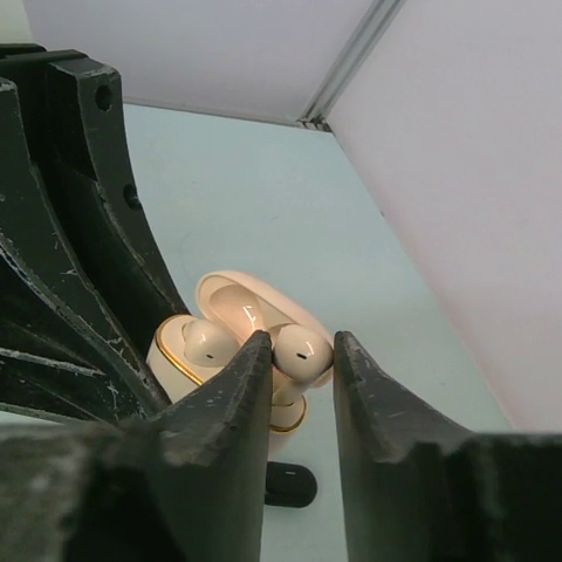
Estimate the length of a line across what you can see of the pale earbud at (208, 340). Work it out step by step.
True size ≈ 1.3 cm
Endpoints: (193, 362), (219, 326)
Size in the image = sqrt((219 - 193)^2 + (362 - 326)^2) = 44 px
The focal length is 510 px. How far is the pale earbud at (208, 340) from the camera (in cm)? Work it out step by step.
Depth = focal length * true size / size in the image = 510 * 1.3 / 44 = 15.1 cm
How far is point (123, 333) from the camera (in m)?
0.15
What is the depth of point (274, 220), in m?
0.71
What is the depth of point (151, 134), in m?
0.69
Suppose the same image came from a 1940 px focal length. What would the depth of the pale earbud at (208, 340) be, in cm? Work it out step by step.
Depth = focal length * true size / size in the image = 1940 * 1.3 / 44 = 57.3 cm
